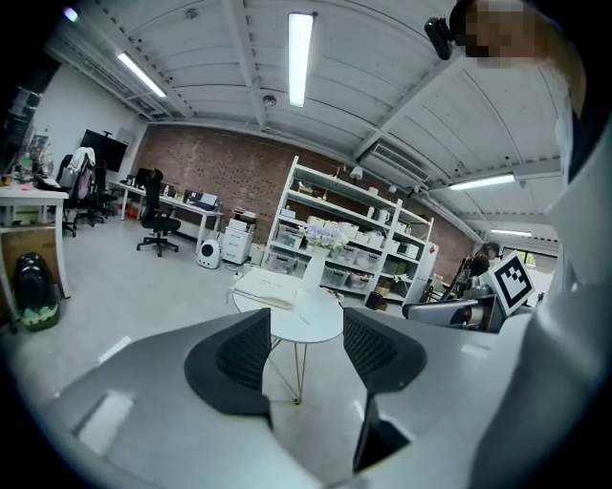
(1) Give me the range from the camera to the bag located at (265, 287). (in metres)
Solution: ~0.58 meters
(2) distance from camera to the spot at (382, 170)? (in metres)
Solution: ~2.50 meters
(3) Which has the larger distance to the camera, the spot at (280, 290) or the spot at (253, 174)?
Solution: the spot at (253, 174)
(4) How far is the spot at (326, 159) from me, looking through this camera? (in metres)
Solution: ~2.67 meters
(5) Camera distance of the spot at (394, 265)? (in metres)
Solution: ~2.45 meters
